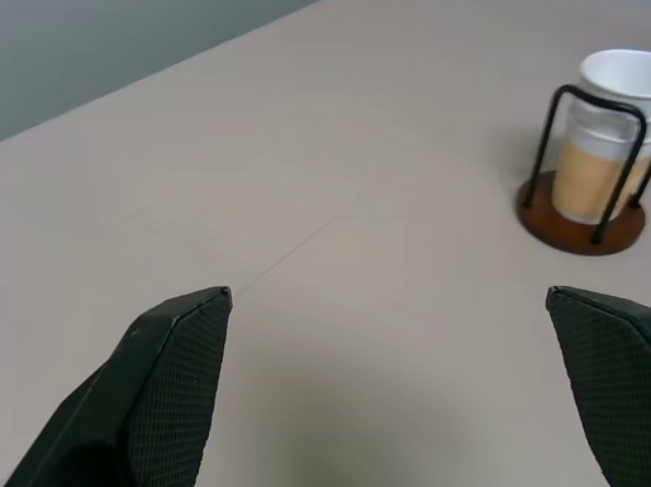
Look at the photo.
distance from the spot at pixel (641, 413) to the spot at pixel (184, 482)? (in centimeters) Around 6.8cm, point to point.
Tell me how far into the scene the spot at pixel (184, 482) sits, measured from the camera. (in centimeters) Somewhere near 7.4cm.
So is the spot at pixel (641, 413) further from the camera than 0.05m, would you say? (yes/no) Yes.
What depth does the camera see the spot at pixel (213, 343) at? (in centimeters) Roughly 9.2cm.
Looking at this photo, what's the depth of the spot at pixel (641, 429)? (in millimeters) 69mm.
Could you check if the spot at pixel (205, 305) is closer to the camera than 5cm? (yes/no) No.
